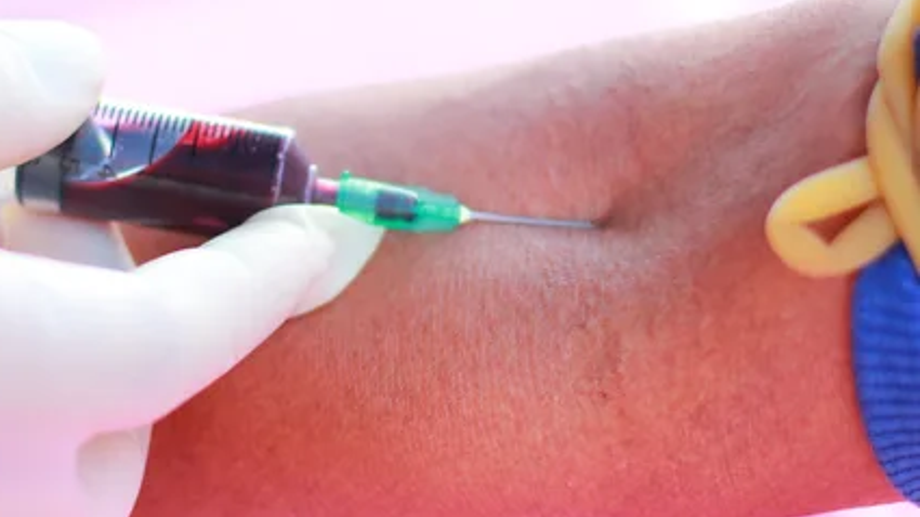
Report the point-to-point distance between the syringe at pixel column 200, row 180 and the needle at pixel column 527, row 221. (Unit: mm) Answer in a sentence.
The actual distance between the syringe at pixel column 200, row 180 and the needle at pixel column 527, row 221 is close to 53 millimeters.
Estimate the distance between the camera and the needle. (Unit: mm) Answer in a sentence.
In camera coordinates, the needle has a depth of 295 millimeters.
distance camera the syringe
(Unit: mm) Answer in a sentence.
In camera coordinates, the syringe has a depth of 277 millimeters.
